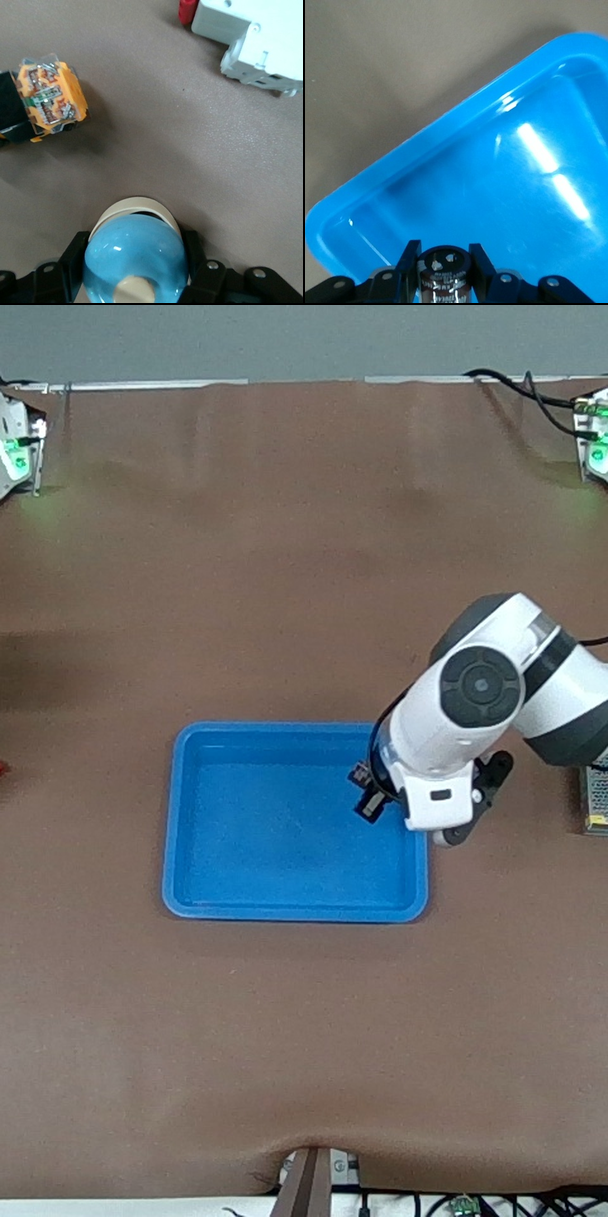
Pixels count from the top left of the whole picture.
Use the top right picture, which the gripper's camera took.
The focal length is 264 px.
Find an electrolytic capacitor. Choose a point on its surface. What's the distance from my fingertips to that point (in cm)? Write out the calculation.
Where the fingertips would meet: at (446, 265), depth ≈ 16.4 cm
Electrolytic capacitor: at (443, 285), depth ≈ 12.2 cm
Forward = object depth - fingertip depth = 12.2 - 16.4 = -4.2 cm
Right of the fingertips ≈ 0.2 cm
Down from the fingertips ≈ -0.6 cm
Straight-line distance = √(forward² + right² + down²) = √((-4.2)² + 0.2² + (-0.6)²) = 4.2 cm
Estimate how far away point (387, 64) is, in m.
0.187
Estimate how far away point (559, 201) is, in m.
0.221
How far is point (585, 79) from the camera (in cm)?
17.8
